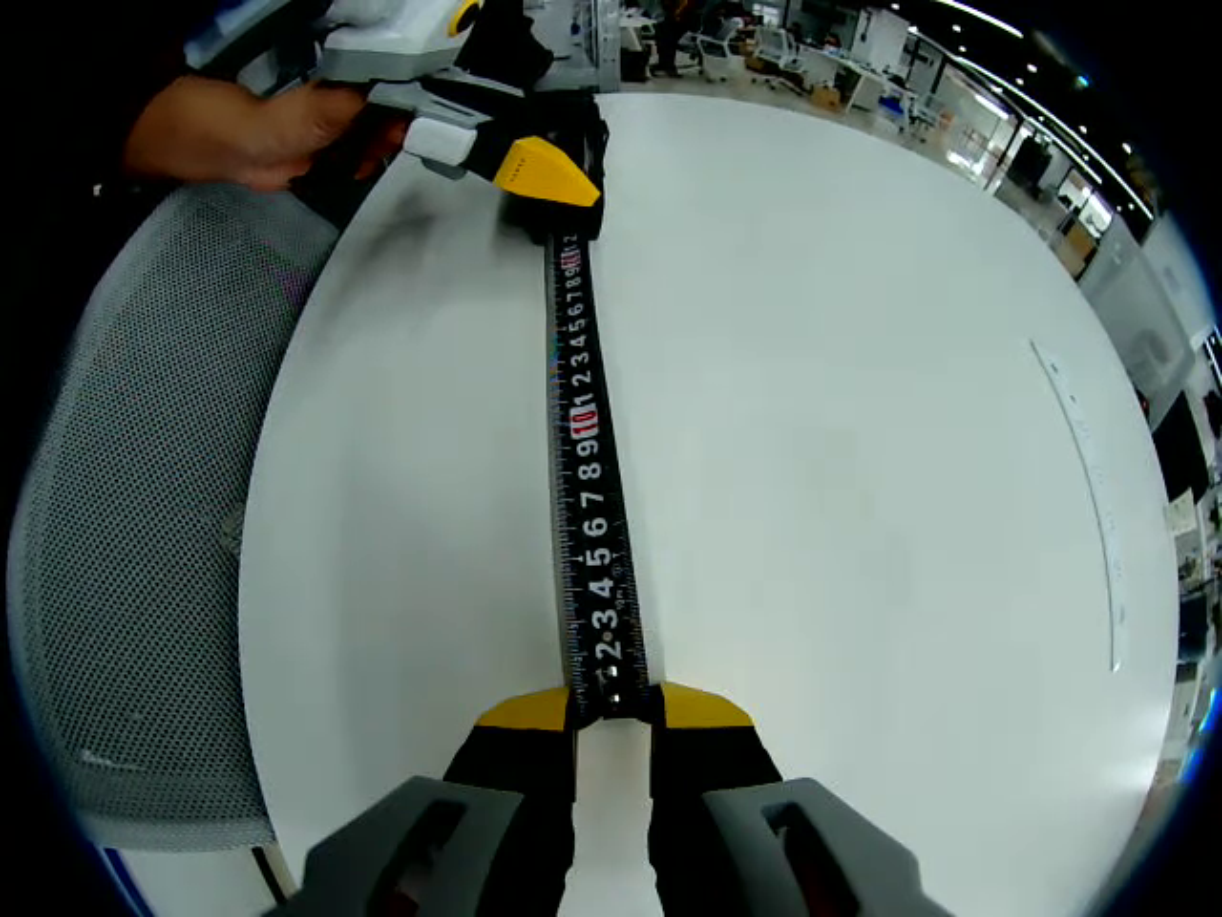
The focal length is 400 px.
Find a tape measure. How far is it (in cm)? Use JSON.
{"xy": [596, 581], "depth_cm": 11.8}
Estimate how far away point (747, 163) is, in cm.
22.5
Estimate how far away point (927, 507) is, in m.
0.142
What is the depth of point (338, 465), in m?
0.156
